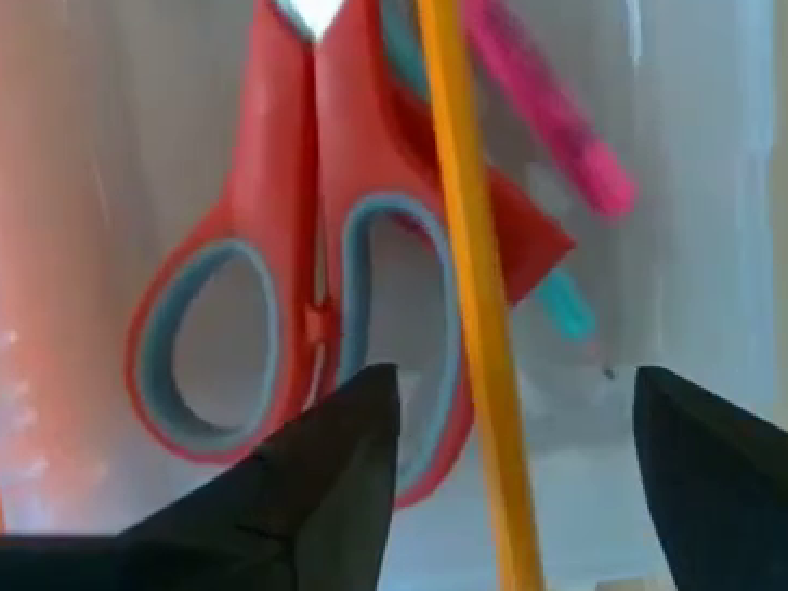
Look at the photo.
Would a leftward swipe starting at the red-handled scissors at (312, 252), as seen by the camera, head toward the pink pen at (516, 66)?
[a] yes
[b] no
b
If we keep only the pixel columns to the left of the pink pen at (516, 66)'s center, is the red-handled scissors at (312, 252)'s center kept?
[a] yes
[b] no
a
